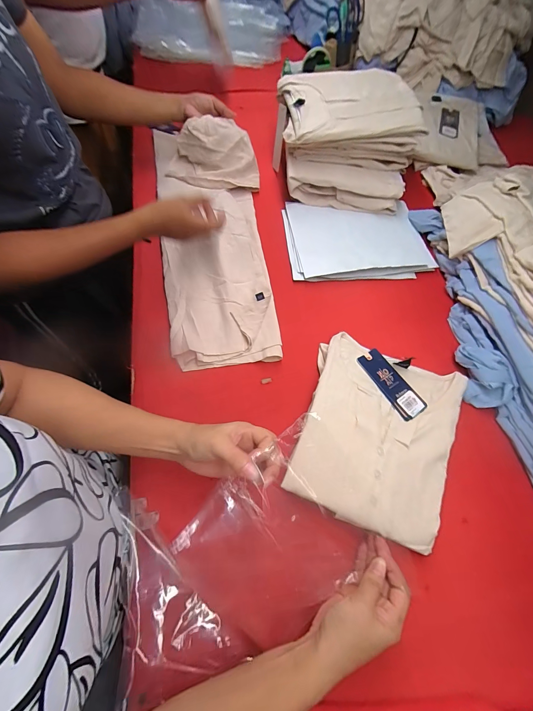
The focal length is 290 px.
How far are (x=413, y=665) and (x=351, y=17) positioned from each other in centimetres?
132.9

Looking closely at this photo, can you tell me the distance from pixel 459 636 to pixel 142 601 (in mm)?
370

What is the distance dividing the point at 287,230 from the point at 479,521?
23.94 inches

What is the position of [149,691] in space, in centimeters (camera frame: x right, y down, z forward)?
(-12.7, 36.5, 31.4)

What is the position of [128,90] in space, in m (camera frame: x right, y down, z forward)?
(-0.288, -0.554, 0.604)

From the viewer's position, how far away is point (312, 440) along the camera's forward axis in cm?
38.9

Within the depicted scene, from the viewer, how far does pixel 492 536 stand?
395 mm

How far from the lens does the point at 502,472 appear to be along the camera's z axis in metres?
0.440

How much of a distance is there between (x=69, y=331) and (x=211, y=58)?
1.028 metres

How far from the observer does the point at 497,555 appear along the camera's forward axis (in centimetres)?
38.4

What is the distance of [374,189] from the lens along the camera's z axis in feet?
2.031

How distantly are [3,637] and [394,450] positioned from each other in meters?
0.405

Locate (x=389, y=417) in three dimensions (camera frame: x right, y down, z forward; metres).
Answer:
(0.182, 0.093, 0.428)

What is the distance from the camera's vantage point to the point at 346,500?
0.362 metres

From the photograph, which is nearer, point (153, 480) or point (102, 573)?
point (102, 573)

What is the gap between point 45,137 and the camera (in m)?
0.396

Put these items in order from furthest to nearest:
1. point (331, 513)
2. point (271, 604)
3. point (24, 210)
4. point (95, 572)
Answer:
point (24, 210) > point (331, 513) > point (271, 604) > point (95, 572)

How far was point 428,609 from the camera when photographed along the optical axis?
0.342m

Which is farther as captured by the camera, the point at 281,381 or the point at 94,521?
the point at 281,381

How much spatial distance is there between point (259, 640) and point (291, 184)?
2.415 feet

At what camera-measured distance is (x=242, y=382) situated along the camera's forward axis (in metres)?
0.479

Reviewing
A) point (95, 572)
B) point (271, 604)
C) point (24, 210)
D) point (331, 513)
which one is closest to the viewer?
point (95, 572)

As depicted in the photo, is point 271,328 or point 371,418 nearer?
point 371,418
